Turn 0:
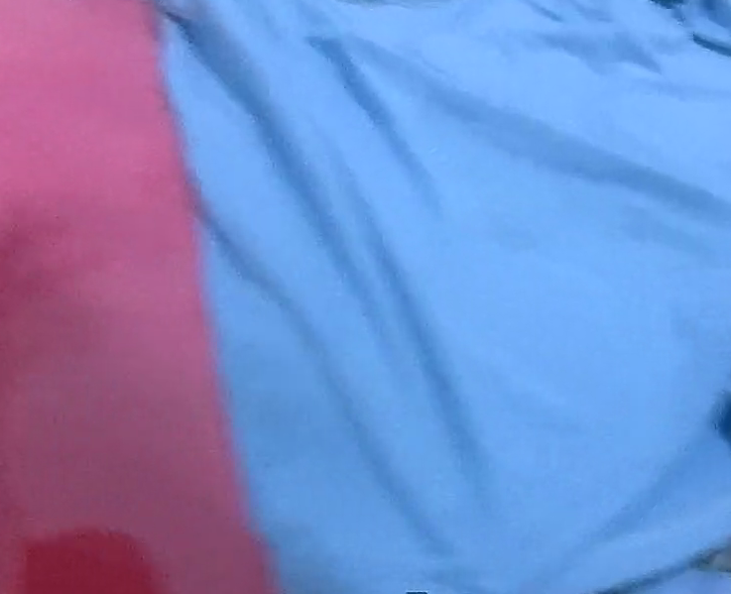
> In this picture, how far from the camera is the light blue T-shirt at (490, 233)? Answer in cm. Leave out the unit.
25.6
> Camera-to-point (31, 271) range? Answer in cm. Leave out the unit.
24.2
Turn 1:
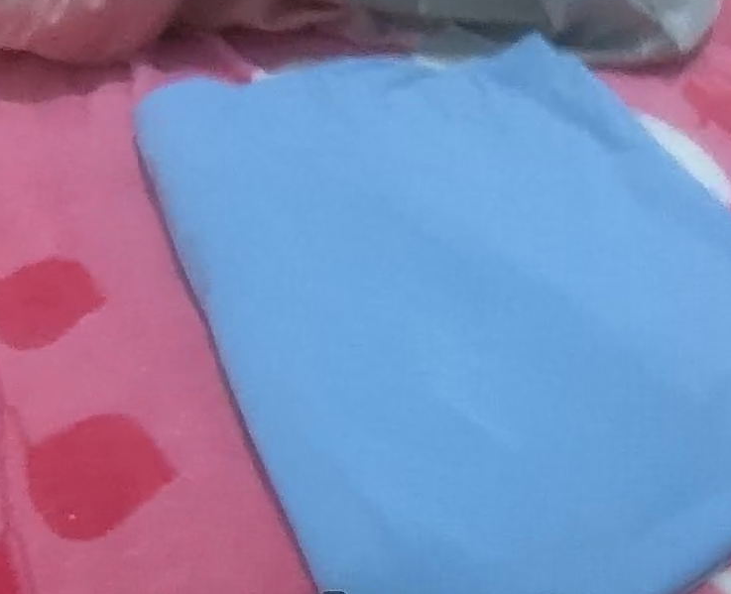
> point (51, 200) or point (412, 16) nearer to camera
point (51, 200)
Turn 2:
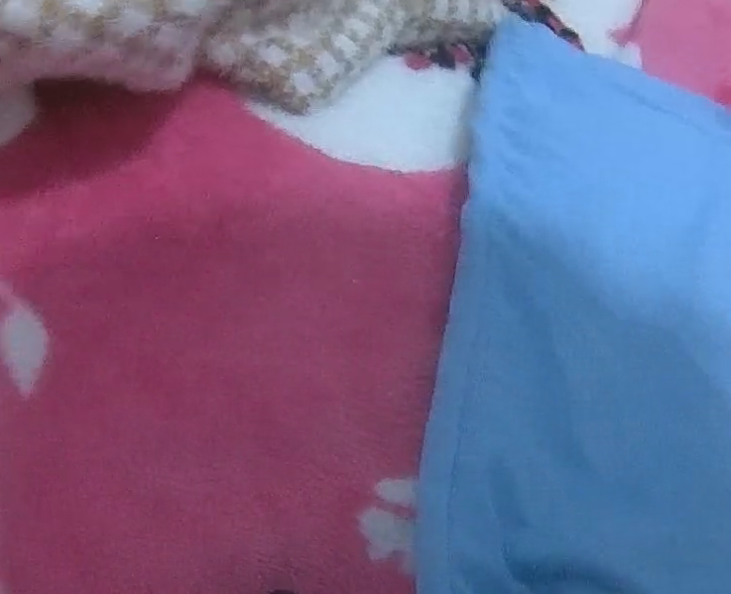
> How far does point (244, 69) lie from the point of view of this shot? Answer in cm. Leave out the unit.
23.4
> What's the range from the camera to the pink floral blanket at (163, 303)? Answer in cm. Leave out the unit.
18.8
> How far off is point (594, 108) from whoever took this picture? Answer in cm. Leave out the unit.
27.6
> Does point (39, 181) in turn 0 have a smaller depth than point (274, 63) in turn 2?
no
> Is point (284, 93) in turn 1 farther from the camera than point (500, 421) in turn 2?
yes
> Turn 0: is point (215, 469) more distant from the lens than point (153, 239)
no
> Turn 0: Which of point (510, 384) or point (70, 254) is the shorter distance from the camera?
point (510, 384)
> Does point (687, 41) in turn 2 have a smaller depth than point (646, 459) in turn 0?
no
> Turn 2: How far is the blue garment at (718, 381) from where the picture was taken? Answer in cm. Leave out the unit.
21.6
